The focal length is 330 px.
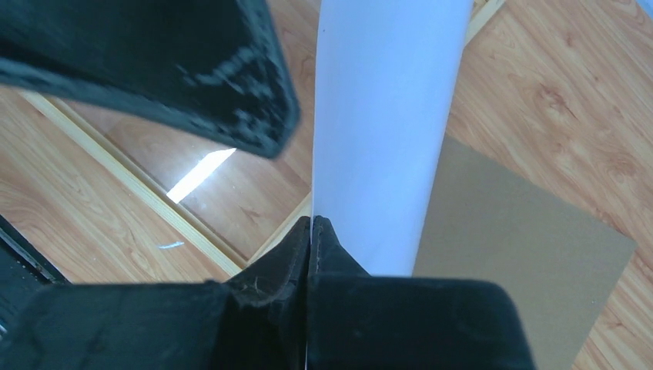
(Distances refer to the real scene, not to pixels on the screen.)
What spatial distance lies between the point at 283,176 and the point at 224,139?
12.48 inches

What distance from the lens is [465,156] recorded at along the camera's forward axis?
384 millimetres

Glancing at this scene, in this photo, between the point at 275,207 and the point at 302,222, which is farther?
the point at 275,207

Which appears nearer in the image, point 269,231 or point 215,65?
point 215,65

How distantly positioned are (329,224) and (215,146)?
28.2 cm

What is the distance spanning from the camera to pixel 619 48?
0.39 meters

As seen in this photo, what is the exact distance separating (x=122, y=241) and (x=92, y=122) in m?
0.14

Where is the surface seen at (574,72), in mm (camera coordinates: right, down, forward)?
(296, -131, 385)

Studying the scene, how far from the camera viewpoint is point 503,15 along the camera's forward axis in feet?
1.25

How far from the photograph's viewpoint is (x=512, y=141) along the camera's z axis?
1.265ft

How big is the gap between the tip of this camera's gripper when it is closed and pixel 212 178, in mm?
258

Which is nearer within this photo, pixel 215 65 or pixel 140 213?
pixel 215 65

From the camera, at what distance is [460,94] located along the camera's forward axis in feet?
1.25

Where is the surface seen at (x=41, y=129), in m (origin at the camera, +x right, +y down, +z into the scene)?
(-0.316, -0.061, 0.367)

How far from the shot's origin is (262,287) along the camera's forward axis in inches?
2.84

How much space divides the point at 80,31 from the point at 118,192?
384 mm

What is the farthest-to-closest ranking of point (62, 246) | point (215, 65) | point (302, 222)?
point (62, 246), point (302, 222), point (215, 65)

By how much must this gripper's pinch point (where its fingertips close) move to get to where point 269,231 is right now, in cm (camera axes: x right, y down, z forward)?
(-5.5, 3.7, 23.0)

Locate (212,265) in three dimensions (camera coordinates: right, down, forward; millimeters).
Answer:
(-127, 94, 379)

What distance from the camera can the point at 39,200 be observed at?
14.53 inches

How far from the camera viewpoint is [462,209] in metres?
0.39

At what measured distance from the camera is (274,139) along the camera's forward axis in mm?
68

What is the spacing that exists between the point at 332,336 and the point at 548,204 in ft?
1.47

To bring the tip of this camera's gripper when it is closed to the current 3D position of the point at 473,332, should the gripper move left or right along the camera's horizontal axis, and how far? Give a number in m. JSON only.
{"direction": "right", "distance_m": 0.020}

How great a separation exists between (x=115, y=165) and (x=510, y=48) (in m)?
0.47

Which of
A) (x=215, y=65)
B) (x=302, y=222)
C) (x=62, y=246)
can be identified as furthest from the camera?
(x=62, y=246)

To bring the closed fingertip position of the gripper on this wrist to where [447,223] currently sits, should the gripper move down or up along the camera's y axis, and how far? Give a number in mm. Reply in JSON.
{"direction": "down", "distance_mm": 29}
